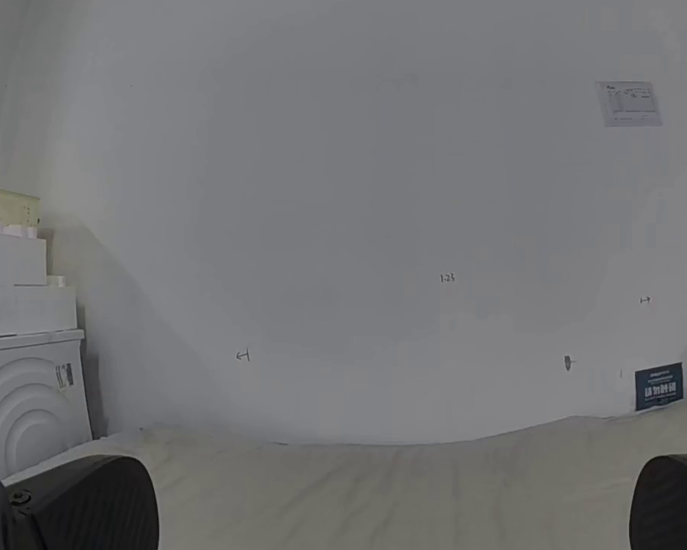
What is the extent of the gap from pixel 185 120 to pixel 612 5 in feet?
5.239

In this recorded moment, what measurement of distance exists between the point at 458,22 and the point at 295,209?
0.826 metres

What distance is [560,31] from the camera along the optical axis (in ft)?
3.738

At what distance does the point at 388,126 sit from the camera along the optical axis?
124.6cm

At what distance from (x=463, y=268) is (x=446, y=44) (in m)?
0.734

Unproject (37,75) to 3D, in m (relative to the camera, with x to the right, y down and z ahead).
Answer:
(-1.546, -0.937, 1.615)

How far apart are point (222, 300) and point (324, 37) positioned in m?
0.942

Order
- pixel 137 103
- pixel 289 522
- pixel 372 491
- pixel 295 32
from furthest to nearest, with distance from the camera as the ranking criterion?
pixel 137 103, pixel 295 32, pixel 372 491, pixel 289 522

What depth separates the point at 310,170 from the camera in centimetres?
129.1

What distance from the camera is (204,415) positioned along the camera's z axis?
133.3cm

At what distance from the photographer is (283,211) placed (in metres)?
1.303

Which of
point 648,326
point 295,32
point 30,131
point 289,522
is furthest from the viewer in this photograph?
point 30,131

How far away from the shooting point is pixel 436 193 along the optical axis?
1.209m

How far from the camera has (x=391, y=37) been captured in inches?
49.47

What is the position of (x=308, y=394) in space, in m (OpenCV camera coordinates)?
(-0.110, 0.362, 1.261)

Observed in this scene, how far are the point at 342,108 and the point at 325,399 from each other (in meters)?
0.899

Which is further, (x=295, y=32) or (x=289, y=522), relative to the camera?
(x=295, y=32)

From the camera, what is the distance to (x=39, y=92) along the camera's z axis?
1601 mm

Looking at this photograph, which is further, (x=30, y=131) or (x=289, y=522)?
(x=30, y=131)

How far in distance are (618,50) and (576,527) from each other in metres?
1.413

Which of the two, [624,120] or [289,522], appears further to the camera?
[624,120]

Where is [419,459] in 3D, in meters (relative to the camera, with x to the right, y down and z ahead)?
(0.177, 0.459, 0.982)

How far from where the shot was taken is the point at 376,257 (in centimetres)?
123.7
